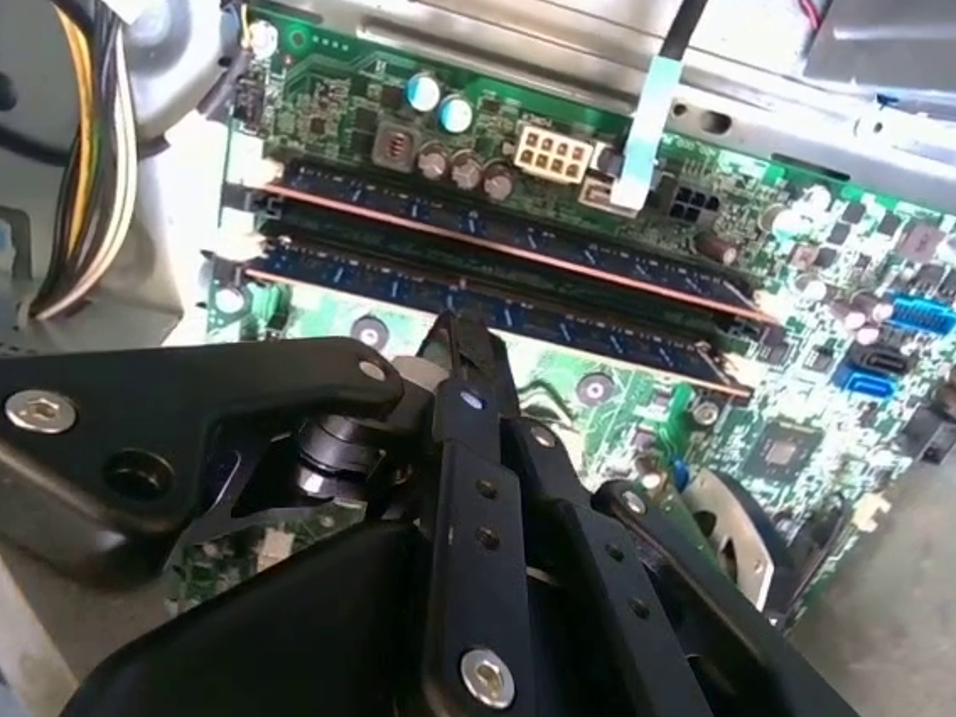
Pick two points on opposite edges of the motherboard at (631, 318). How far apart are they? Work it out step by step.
Physical size ≈ 24.4 cm
Edges: (228, 162), (955, 443)
Size in the image = √((955 - 228)² + (443 - 162)²) = 779 px
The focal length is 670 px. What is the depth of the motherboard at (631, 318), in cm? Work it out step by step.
Distance = focal length · physical size / size in the image = 670 · 24.4 / 779 = 21.0 cm
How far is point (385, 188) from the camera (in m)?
0.178
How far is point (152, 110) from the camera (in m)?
0.184
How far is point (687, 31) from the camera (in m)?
0.161
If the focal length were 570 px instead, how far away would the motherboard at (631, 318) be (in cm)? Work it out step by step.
Distance = focal length · physical size / size in the image = 570 · 24.4 / 779 = 17.9 cm
